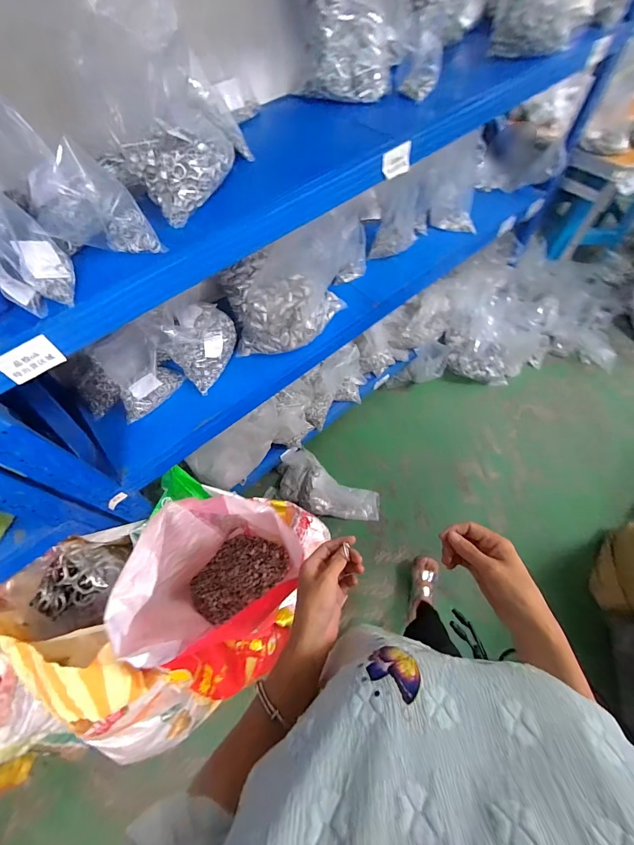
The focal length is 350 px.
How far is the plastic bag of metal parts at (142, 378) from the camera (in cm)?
93.6
